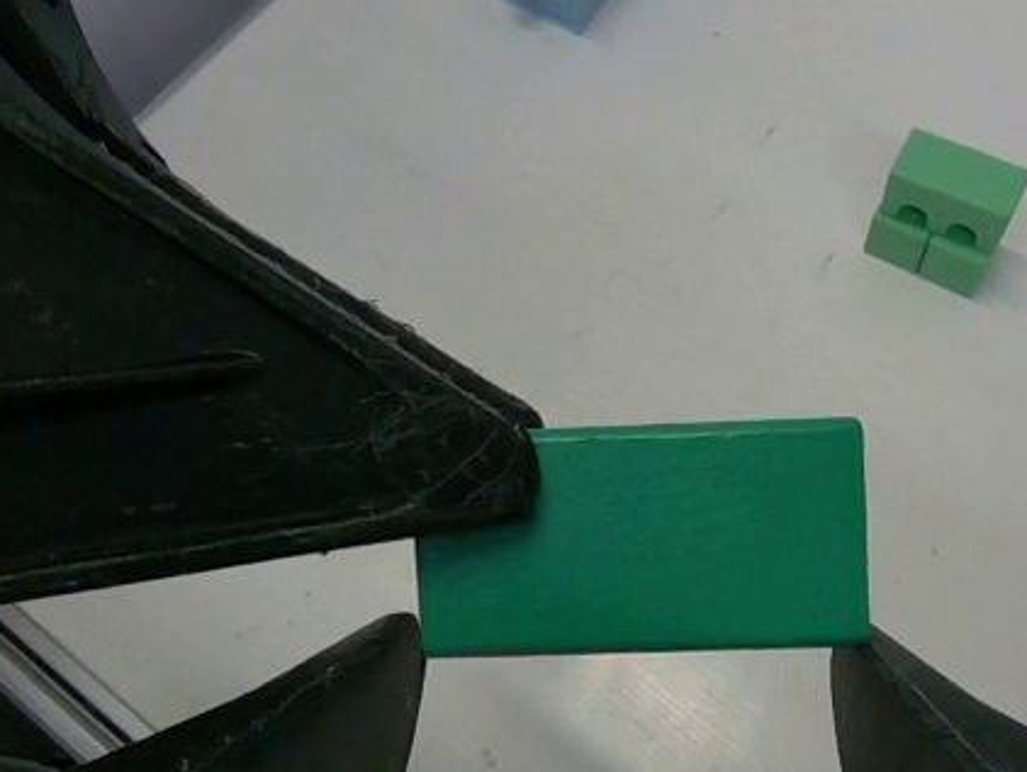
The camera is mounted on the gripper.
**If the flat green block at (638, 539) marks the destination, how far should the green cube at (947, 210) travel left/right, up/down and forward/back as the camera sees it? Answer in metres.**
0.138 left, 0.147 down and 0.322 back

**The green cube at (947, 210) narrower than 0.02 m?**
No.

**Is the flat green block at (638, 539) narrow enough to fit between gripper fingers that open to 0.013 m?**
No.

